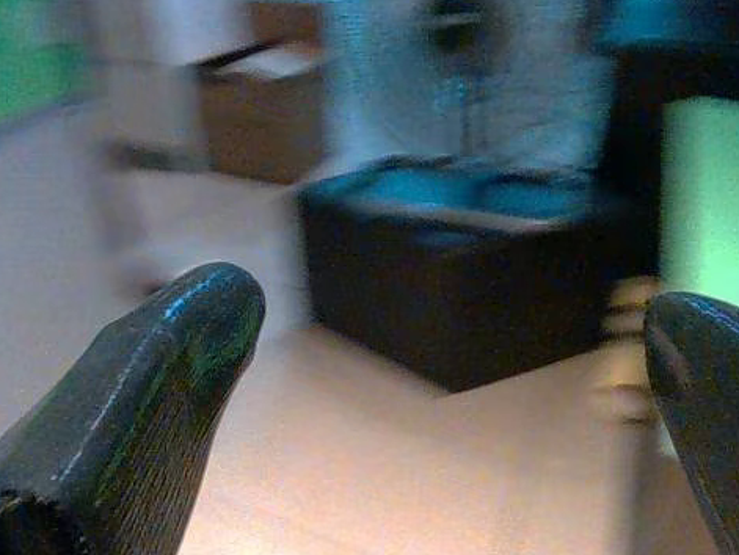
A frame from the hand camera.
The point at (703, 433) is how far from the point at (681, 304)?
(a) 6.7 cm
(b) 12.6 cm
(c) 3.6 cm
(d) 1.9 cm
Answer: (d) 1.9 cm
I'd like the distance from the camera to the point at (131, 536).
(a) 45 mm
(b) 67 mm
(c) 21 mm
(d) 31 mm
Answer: (b) 67 mm
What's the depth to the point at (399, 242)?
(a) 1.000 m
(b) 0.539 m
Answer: (a) 1.000 m
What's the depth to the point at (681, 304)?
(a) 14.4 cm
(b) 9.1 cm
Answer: (b) 9.1 cm
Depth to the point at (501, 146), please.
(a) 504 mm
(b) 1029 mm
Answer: (b) 1029 mm
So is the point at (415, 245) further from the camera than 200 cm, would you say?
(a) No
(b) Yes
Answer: (a) No
